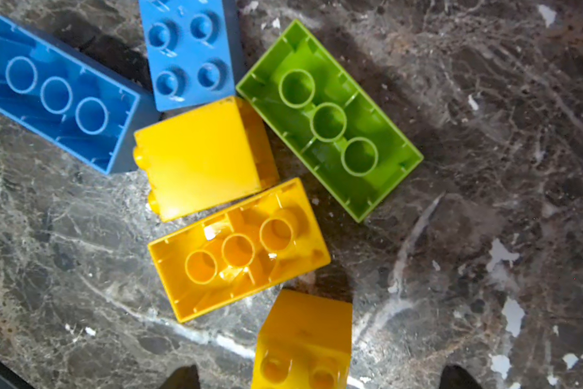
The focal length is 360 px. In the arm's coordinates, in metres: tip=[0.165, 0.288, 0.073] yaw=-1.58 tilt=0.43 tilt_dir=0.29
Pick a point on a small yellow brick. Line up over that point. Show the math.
Small yellow brick: at (301, 370)
Spot straight below the gripper: (324, 329)
Error right in the image ≈ -0.007 m
Error up in the image ≈ -0.010 m
Image right, in the arm's axes = (cos(yaw), sin(yaw)) = (cos(-1.58), sin(-1.58)) = (-0.009, -1.000)
Image up, in the arm's axes = (-sin(yaw), cos(yaw)) = (1.000, -0.009)
Move = error right · image right + error up · image up = -0.007 · (-0.009, -1.000) + (-0.010) · (1.000, -0.009) = (-0.010, 0.007) m
Target = tip + move = (0.165, 0.288) + (-0.010, 0.007) = (0.155, 0.295) m
Length of the move = √((-0.010)² + 0.007²) = 0.012 m
Already lined up (within 0.02 m)? 0.012 < 0.02, so yes
